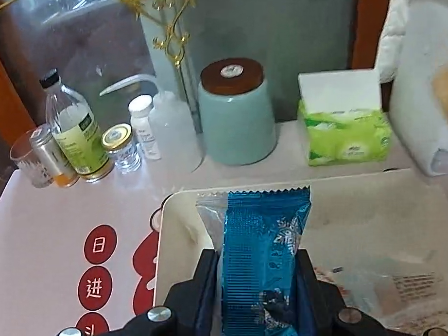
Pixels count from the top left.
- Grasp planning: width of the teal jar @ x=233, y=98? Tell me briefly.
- About 3.9 inches.
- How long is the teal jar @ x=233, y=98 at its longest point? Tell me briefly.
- Approximately 6.1 inches.
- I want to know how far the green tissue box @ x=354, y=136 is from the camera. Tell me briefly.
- Depth: 15.8 inches.
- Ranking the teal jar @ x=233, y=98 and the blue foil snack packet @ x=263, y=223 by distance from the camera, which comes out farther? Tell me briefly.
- The teal jar sits farther back.
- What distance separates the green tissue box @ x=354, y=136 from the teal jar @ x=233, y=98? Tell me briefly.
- ~7.0 inches
